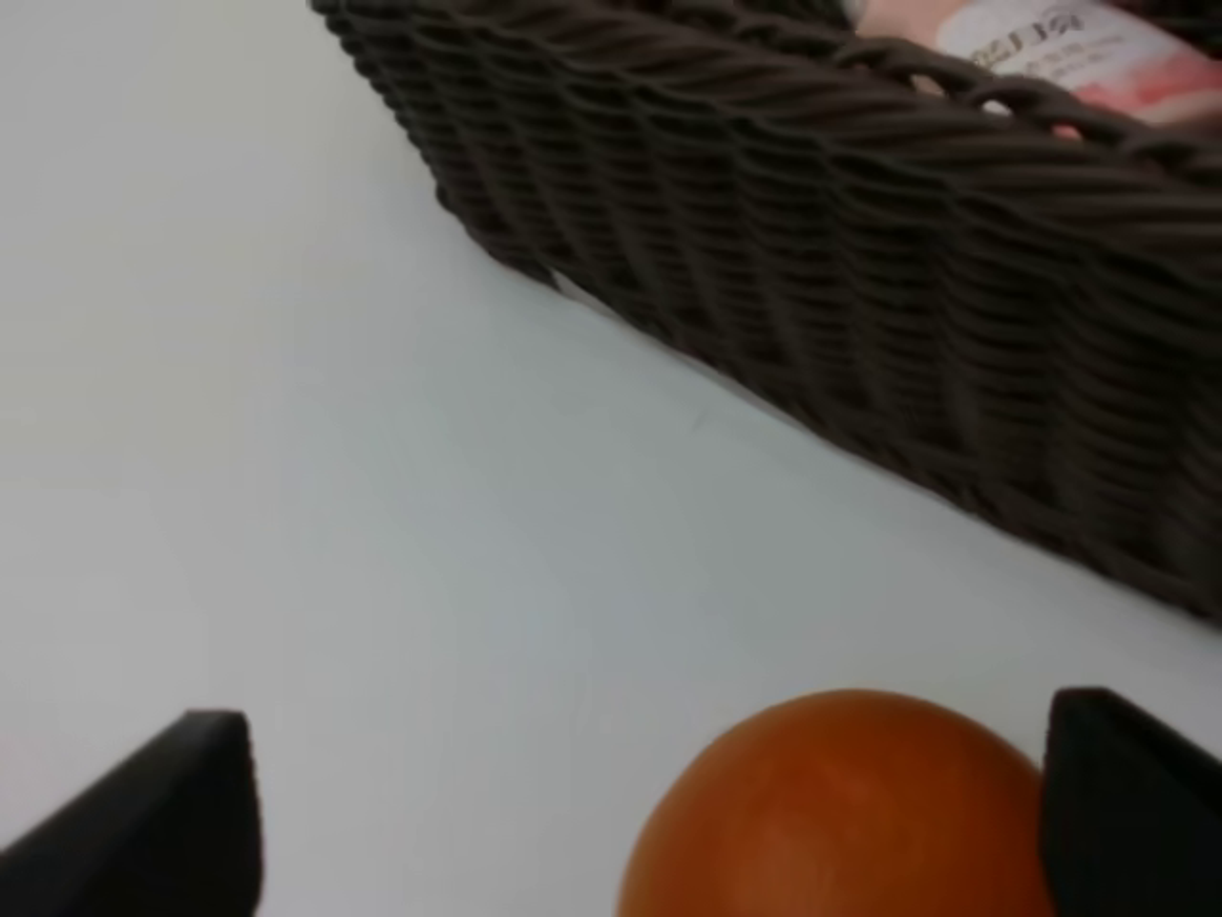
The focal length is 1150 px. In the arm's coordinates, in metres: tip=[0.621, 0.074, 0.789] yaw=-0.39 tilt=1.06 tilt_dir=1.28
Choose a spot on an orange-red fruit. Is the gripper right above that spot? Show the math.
Orange-red fruit: pixel (842, 812)
Spot straight below the gripper: (691, 860)
Error right in the picture ≈ 0.019 m
Error up in the picture ≈ 0.003 m
Picture right, in the arm's axes = (cos(yaw), sin(yaw)) = (cos(-0.39), sin(-0.39)) = (0.925, -0.380)
Picture up, in the arm's axes = (-sin(yaw), cos(yaw)) = (0.380, 0.925)
Move = error right × picture right + error up × picture up = 0.019 × (0.925, -0.380) + 0.003 × (0.380, 0.925) = (0.019, -0.004) m
Target = tip + move = (0.621, 0.074) + (0.019, -0.004) = (0.640, 0.070) m
Distance to move = √(0.019² + (-0.004)²) = 0.019 m
Lined up (within 0.02 m)? 0.019 < 0.02, so yes
